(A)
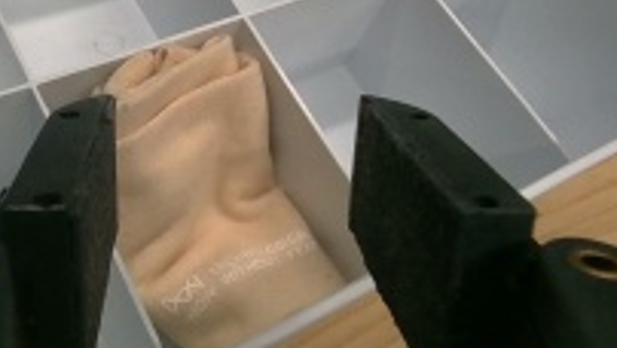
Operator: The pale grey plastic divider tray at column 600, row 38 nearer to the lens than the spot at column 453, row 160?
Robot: nope
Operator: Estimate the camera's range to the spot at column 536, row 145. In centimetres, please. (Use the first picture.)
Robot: 19.9 cm
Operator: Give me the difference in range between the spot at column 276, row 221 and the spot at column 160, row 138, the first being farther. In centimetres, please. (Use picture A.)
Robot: 3.0 cm
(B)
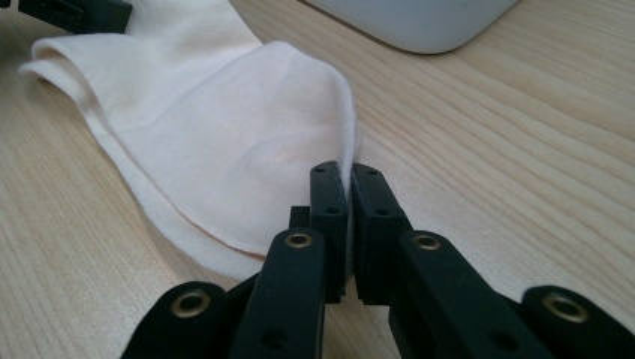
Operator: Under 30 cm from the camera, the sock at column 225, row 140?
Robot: yep
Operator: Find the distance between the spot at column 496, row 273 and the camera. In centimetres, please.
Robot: 10.2 cm
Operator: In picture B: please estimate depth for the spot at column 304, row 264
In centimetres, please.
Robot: 6.3 cm
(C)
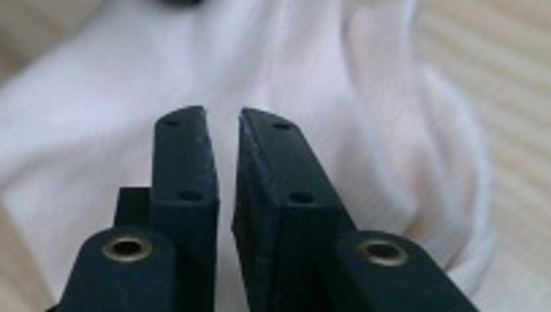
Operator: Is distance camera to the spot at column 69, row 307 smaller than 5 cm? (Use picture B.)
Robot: nope
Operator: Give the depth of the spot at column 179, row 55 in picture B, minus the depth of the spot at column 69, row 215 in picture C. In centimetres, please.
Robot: 5.6 cm
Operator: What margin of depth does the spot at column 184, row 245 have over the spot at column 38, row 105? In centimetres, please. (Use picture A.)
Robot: 2.5 cm
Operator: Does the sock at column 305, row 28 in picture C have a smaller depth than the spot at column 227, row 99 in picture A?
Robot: yep
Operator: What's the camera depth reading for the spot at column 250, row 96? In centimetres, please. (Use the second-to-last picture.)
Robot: 12.9 cm
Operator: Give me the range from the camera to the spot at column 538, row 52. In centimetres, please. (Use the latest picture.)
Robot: 16.9 cm
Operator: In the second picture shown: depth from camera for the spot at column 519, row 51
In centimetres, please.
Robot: 15.7 cm
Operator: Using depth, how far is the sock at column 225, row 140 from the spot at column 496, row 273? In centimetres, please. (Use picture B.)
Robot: 10.2 cm
